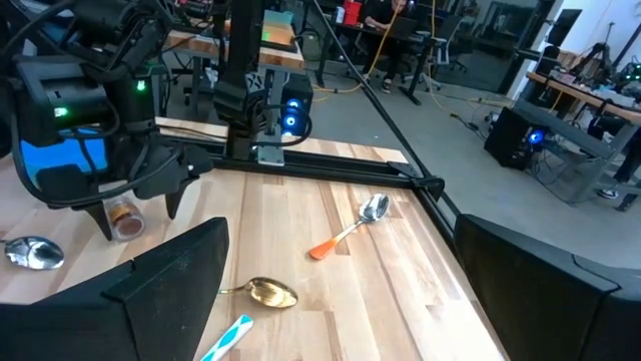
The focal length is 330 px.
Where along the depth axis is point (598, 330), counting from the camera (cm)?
about 6.0 centimeters
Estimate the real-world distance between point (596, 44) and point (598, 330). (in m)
about 4.571 meters
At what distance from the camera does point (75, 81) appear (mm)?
about 302 millimeters
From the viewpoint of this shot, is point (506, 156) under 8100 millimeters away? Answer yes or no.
yes
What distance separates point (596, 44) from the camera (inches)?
about 132.2 inches
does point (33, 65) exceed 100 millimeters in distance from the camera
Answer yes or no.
yes
